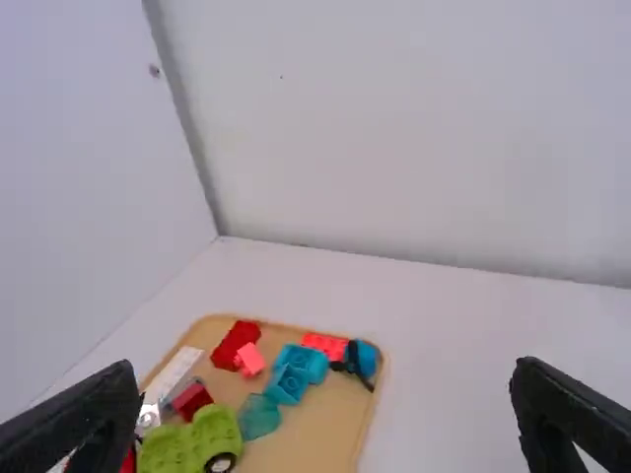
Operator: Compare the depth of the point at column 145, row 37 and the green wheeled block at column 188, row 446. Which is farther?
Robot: point at column 145, row 37
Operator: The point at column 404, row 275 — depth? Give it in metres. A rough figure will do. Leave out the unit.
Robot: 0.58
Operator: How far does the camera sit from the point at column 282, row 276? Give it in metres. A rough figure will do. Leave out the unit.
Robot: 0.62
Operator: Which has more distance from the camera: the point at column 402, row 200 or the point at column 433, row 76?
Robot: point at column 402, row 200
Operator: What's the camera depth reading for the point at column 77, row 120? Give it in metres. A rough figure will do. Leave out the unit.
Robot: 0.47
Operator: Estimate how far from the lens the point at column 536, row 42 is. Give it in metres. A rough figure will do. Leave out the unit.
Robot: 0.42
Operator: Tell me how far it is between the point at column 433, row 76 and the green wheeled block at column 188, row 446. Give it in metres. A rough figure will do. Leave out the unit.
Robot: 0.49
